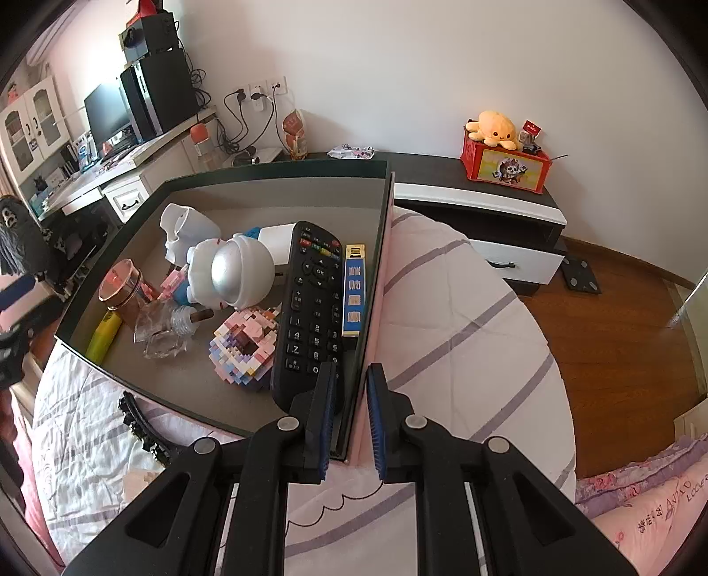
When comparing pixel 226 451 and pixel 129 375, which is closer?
pixel 226 451

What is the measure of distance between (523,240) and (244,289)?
3.302 feet

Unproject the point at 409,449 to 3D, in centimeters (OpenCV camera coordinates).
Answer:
(1.8, 4.3, 7.1)

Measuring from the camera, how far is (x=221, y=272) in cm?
16.0

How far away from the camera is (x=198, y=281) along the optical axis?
16.8 centimetres

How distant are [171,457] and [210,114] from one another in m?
1.36

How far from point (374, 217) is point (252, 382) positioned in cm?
18.6

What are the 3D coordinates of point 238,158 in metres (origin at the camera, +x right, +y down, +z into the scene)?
(-0.479, -0.627, 0.990)

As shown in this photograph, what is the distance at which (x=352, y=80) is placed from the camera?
2.660 ft

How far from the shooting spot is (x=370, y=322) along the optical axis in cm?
13.4

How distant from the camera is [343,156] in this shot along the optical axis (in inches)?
39.44

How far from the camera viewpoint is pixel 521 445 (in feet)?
0.41

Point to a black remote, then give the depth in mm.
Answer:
(309, 306), 170 mm

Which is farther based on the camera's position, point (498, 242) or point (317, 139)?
point (317, 139)

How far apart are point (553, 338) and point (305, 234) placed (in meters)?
1.14

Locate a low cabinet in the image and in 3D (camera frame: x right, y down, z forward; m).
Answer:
(509, 208), at (0.542, -0.320, 0.768)

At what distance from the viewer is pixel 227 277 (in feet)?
0.52

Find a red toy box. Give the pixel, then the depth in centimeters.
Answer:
(504, 164), 78.3 centimeters

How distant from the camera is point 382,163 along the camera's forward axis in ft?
0.74

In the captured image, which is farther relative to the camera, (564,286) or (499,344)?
(564,286)

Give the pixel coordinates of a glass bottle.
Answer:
(168, 328)
